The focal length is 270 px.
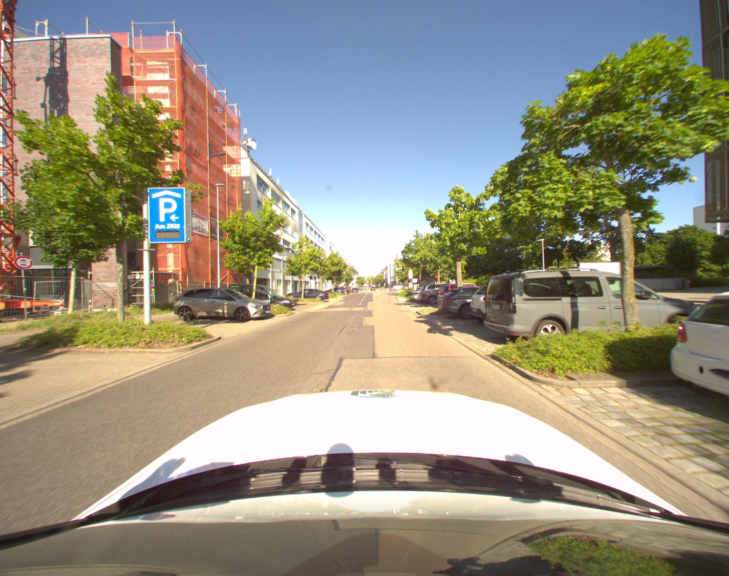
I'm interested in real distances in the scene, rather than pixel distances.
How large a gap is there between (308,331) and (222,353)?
10.3ft

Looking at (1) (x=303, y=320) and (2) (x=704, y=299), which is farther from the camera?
(1) (x=303, y=320)

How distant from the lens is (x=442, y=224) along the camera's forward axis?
14.7m

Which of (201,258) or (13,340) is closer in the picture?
(13,340)

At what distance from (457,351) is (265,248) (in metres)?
13.1

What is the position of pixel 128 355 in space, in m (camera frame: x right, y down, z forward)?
(-5.60, 1.59, 6.35)

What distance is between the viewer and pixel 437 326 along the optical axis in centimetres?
1023

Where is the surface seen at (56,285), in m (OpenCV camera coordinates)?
(-19.98, -0.07, 17.42)

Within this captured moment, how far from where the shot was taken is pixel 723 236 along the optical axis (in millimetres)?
30482

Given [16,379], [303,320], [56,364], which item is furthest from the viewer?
[303,320]

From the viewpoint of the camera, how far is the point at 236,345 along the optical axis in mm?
7504

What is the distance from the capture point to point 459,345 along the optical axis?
22.9ft

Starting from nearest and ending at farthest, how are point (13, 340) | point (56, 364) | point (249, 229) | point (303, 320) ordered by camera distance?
point (56, 364) → point (13, 340) → point (303, 320) → point (249, 229)

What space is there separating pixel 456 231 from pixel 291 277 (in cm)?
4420

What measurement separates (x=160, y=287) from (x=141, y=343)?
18.0 m

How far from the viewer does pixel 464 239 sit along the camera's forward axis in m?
15.4

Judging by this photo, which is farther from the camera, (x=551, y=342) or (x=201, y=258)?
(x=201, y=258)

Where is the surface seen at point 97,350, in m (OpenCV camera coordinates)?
(-6.63, 1.52, 6.63)

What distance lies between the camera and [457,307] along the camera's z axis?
12009 mm

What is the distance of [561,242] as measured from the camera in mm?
28126

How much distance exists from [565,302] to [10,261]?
23674 mm

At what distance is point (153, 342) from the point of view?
23.7 feet

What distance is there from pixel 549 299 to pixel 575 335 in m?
1.45
